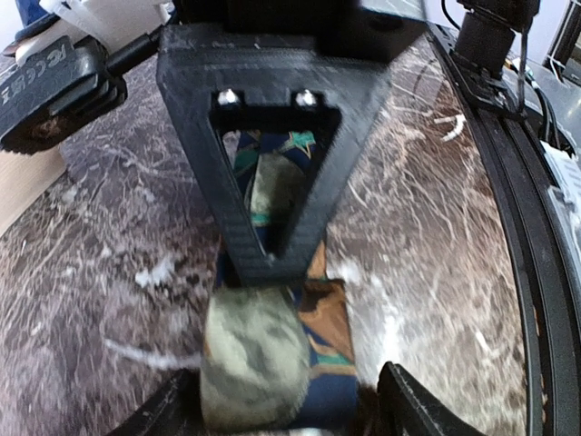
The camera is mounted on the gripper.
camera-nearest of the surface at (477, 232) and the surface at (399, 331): surface at (399, 331)
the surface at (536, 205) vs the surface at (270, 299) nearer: surface at (270, 299)
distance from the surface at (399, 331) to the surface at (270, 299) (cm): 6.0
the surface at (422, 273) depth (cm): 13.0
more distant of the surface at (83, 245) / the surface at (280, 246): surface at (83, 245)
